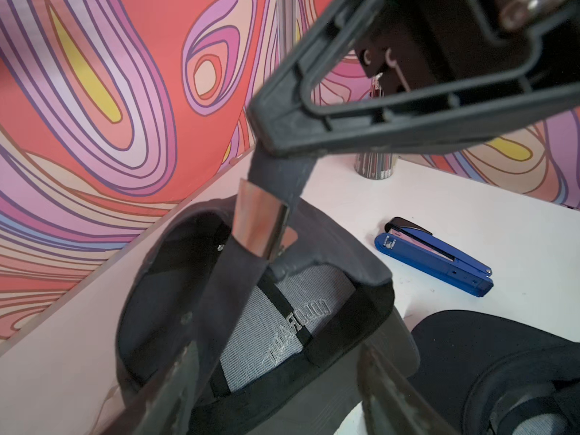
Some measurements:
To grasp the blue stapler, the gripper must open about five centimetres.
